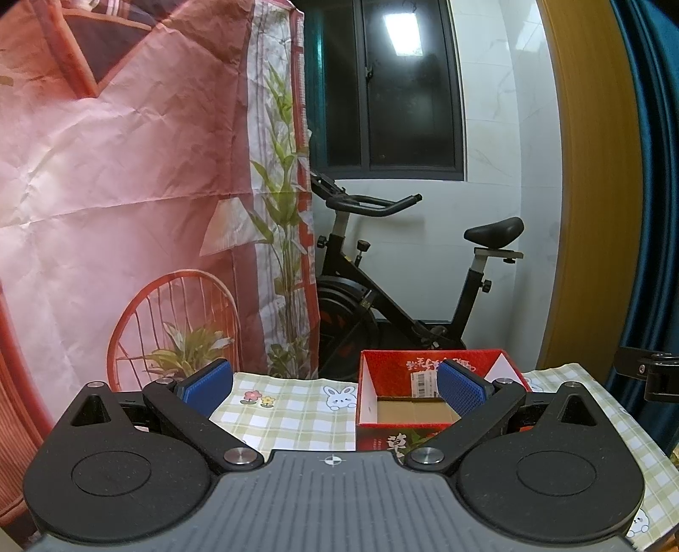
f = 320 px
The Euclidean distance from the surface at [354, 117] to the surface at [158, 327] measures 147.1cm.
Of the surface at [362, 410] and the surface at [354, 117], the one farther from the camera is the surface at [354, 117].
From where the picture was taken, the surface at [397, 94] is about 142.3cm away.
